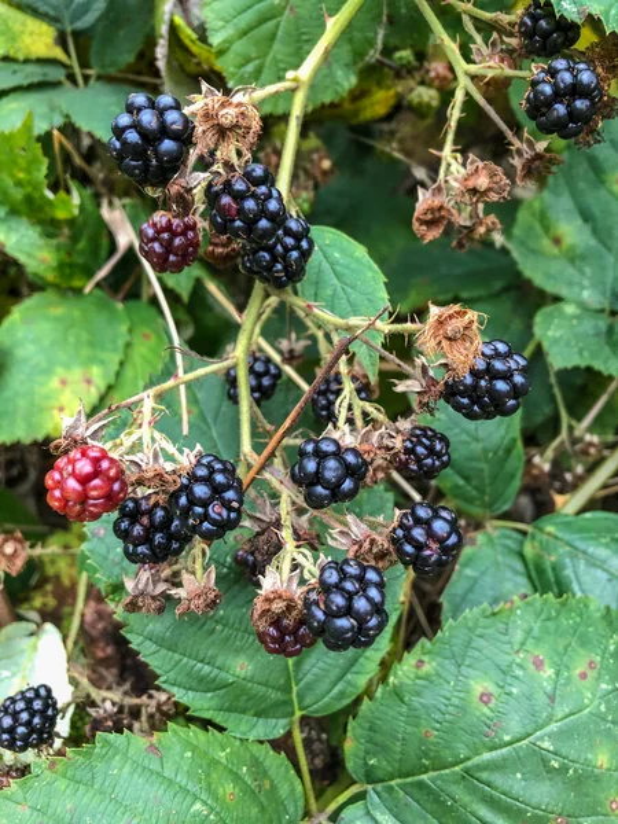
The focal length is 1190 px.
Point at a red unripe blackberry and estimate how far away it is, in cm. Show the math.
Pixel: (85, 484)
Edges: (47, 496), (124, 471)
Span in the image = sqrt((124 - 47)^2 + (496 - 471)^2) = 81 px
True span: about 1.6 cm
Distance = focal length * true span / span in the image = 1190 * 1.6 / 81 = 23.5 cm
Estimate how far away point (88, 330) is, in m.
0.332
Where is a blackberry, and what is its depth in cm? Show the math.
Pixel: (346, 604)
Edges: (335, 651), (357, 561)
Span in the image = sqrt((357 - 335)^2 + (651 - 561)^2) = 93 px
True span: about 1.8 cm
Distance = focal length * true span / span in the image = 1190 * 1.8 / 93 = 23.0 cm
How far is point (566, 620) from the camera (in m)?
0.283
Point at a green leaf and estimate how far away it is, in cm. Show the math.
Pixel: (345, 284)
Edges: (320, 227), (376, 375)
Span in the image = sqrt((376 - 320)^2 + (375 - 227)^2) = 158 px
True span: about 3.8 cm
Distance = focal length * true span / span in the image = 1190 * 3.8 / 158 = 28.6 cm
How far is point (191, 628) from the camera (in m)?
0.278
